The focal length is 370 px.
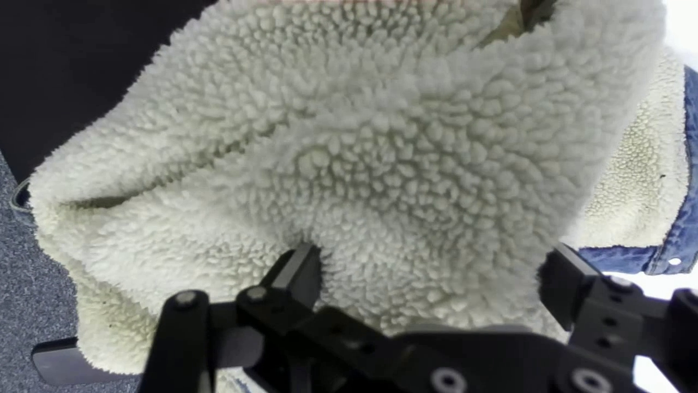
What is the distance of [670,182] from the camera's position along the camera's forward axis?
1.318 feet

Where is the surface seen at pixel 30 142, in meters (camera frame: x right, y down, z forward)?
(-0.488, -0.084, 0.582)

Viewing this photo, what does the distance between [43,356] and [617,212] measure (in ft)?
2.460

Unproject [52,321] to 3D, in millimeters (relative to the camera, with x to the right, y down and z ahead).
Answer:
(-1039, 448, 1332)

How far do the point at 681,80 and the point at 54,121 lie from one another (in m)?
0.816

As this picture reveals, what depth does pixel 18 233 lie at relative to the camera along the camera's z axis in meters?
1.176

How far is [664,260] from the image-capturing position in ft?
1.437

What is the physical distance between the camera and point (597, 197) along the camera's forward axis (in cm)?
41.3

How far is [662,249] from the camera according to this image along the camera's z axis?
0.432m

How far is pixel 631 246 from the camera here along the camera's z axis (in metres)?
0.433

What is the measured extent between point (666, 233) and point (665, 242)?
0.038ft

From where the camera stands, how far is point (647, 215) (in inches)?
16.23

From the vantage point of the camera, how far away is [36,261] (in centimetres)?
122.5

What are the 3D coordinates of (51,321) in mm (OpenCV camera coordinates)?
(-1041, 447, 1332)

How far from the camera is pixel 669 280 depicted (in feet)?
1.489

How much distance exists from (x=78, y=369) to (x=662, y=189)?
2.554 feet

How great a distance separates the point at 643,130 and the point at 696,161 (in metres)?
0.065
